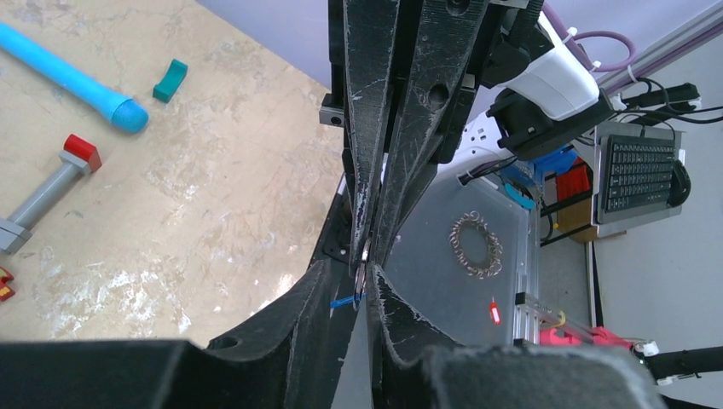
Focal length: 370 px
I want to know how far the spot at pixel 325,204 is from the camera. Roughly is fine. Answer in a sentence. Answer: Its depth is about 710 millimeters.
I want to know how far the spot at pixel 248,63 is from the camera. Roughly is fine. Answer in a sentence. Answer: Its depth is about 737 millimeters.
I want to know how far the spot at pixel 539,129 is from the camera. Roughly is fine. Answer in a sentence. Answer: Its depth is about 461 millimeters.
I want to know how far the blue cylinder at 68,76 is from the camera. Roughly is fine. Answer in a sentence. Answer: Its depth is about 520 millimeters.
